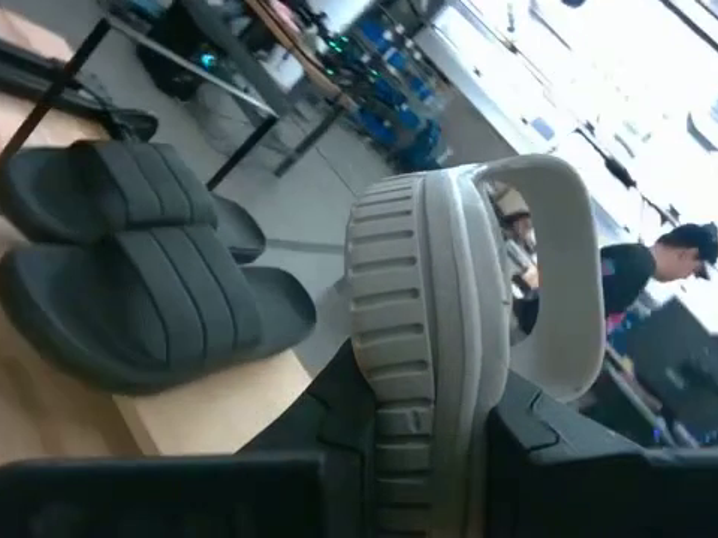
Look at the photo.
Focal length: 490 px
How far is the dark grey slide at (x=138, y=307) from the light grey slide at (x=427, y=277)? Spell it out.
twenty-six centimetres
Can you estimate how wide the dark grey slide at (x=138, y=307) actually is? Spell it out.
ten centimetres
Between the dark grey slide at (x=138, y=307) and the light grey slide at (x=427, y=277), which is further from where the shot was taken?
the dark grey slide
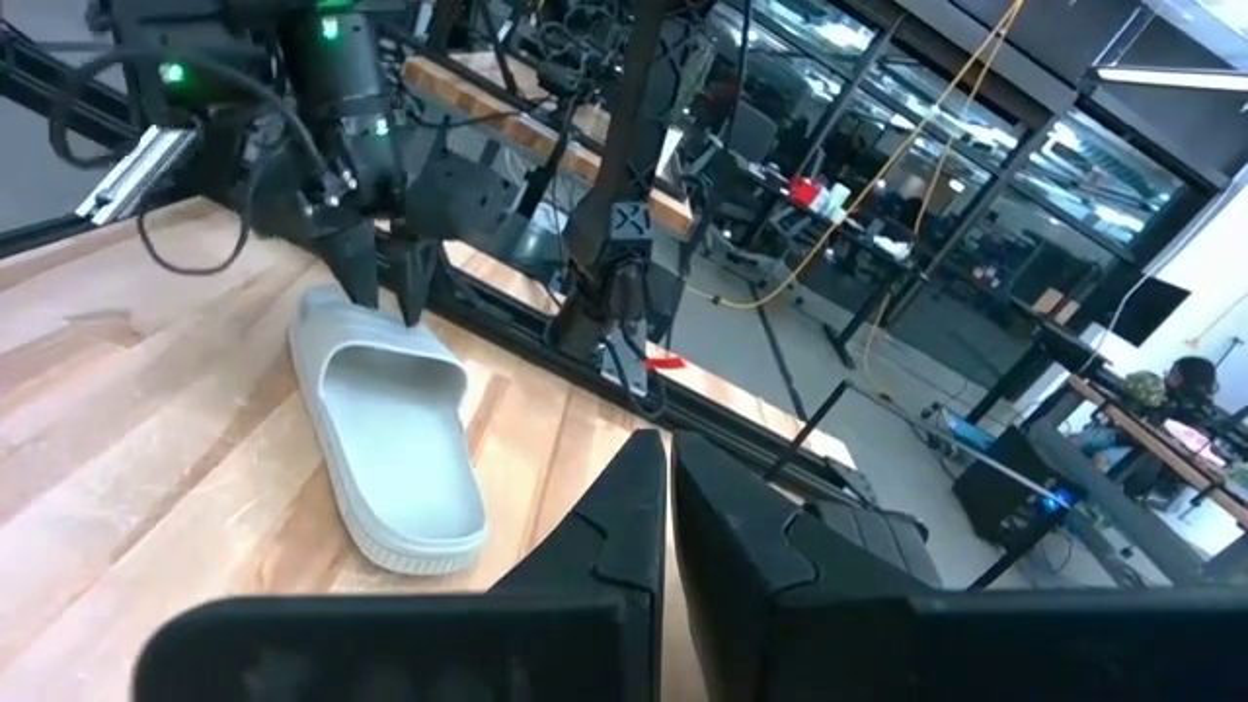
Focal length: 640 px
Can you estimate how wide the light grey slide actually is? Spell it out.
ten centimetres
